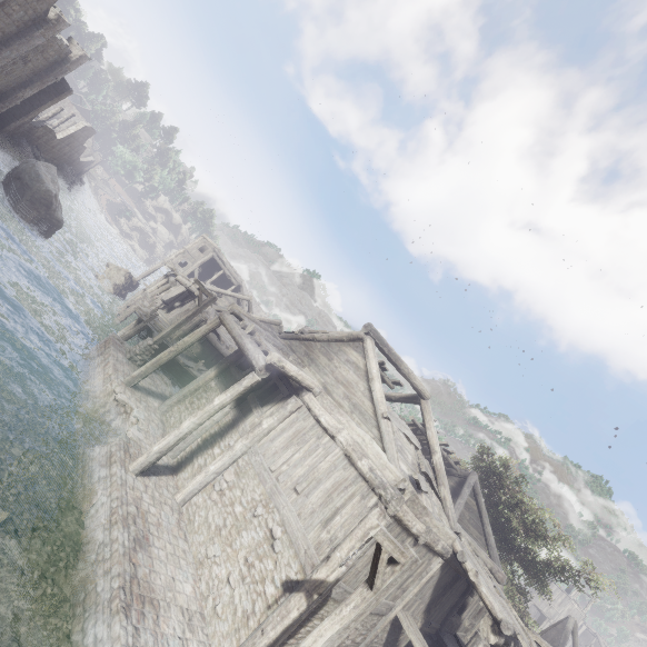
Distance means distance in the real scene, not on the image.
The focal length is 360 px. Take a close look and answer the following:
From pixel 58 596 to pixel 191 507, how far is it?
446 centimetres

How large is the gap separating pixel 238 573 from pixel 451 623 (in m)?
11.9

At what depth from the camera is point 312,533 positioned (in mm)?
9210

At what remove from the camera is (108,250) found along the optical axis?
43.9m

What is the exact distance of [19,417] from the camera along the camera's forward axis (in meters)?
9.80

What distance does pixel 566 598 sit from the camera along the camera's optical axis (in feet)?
151

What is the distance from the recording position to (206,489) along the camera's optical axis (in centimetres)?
1156

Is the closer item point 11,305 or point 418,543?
point 418,543

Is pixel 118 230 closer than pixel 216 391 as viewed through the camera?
No

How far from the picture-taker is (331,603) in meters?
9.27

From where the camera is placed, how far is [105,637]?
21.3 ft

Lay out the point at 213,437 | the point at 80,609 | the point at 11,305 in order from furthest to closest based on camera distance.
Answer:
the point at 11,305
the point at 213,437
the point at 80,609

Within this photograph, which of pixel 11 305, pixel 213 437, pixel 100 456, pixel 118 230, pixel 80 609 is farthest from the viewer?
pixel 118 230

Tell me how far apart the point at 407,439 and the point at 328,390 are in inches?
119

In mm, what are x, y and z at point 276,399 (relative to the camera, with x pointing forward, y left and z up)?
(13001, 1752, -2769)

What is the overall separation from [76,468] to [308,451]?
22.2 feet

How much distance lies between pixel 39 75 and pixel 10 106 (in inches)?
139

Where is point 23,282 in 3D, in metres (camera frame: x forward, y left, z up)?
(16.42, 14.16, 1.93)

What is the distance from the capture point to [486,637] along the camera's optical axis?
1044cm

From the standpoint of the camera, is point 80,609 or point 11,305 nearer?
point 80,609

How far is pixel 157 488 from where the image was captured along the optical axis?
35.8 feet

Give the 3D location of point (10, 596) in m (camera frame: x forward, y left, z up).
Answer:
(6.37, 5.67, -4.93)

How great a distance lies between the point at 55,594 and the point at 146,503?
3004 mm
